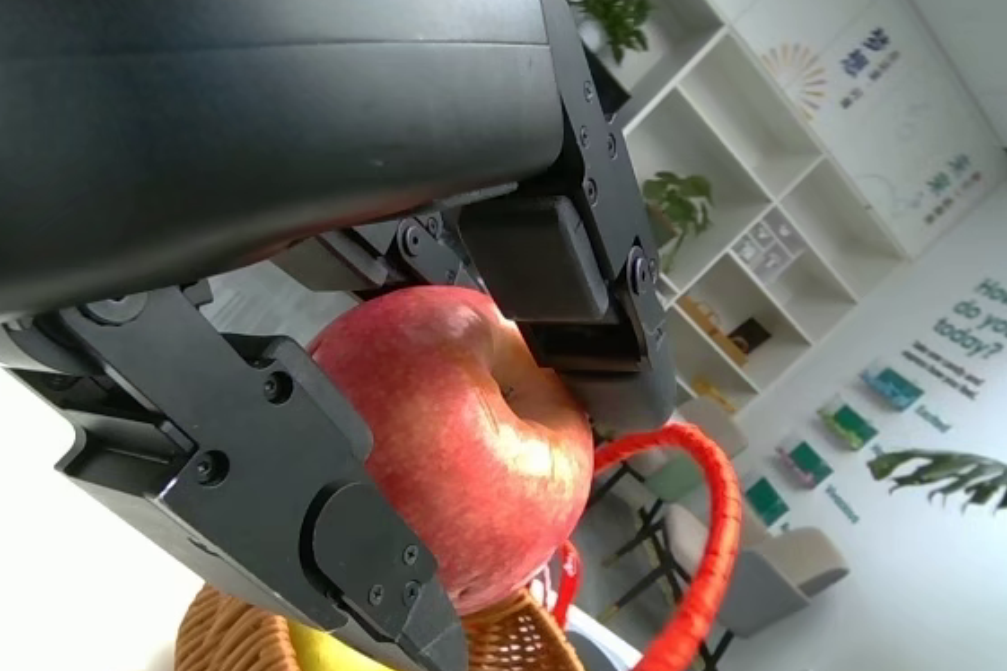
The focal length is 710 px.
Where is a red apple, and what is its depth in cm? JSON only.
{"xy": [481, 453], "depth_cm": 13.6}
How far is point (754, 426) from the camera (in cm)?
386.8
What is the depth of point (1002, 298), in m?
3.201
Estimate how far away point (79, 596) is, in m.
0.276
